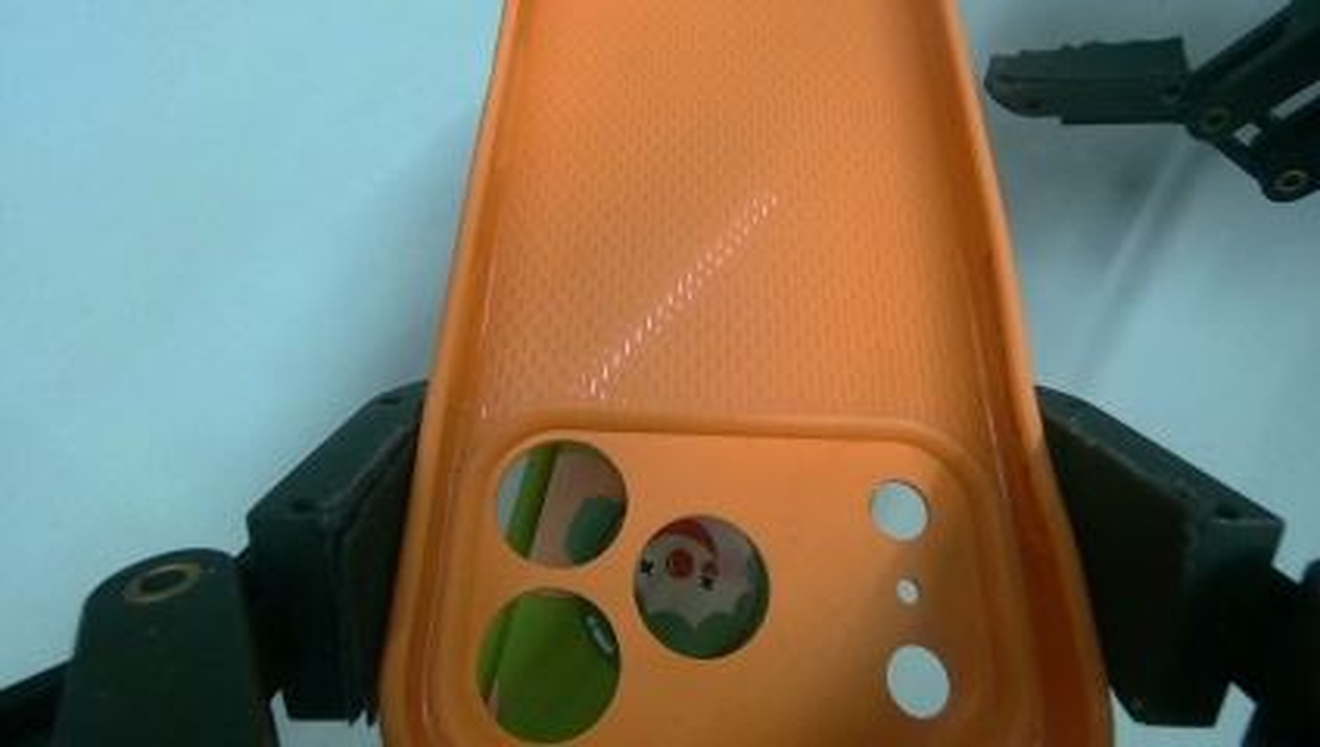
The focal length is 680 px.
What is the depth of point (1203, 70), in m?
0.147
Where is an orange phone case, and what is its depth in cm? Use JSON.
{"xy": [736, 319], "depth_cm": 8.8}
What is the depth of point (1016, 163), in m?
0.196
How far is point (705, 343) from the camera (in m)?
0.086
